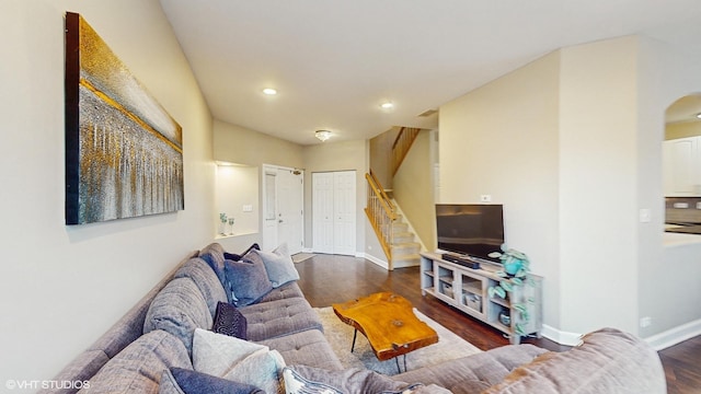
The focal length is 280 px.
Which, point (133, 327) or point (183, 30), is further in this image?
point (183, 30)

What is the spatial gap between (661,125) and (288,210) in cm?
605

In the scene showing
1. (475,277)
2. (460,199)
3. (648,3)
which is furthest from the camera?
(460,199)

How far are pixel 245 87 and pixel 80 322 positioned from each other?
3.00 m

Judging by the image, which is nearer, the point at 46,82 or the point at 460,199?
the point at 46,82

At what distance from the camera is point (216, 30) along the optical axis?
229 cm

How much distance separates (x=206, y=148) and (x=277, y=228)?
278cm

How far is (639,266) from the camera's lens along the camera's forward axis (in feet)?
7.95

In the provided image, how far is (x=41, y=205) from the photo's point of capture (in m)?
0.86

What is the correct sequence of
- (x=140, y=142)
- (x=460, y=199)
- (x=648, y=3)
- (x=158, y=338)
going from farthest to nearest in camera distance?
(x=460, y=199) → (x=648, y=3) → (x=140, y=142) → (x=158, y=338)

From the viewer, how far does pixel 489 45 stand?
2527 millimetres

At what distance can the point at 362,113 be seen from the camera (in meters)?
4.53

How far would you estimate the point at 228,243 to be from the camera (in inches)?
199

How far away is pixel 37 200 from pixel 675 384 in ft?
12.2

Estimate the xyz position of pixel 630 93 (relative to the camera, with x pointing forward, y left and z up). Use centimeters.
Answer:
(240, -236, 87)

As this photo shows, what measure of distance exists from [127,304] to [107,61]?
114 cm

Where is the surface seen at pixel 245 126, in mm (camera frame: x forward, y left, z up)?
(5324, 1957, 1322)

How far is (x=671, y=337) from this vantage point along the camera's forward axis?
2604 mm

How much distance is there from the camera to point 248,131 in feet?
18.0

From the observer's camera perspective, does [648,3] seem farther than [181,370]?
Yes

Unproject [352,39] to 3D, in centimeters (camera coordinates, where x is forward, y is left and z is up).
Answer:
(243, -1, 134)

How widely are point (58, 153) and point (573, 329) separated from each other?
3.66 m

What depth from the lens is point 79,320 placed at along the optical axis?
1.04 m
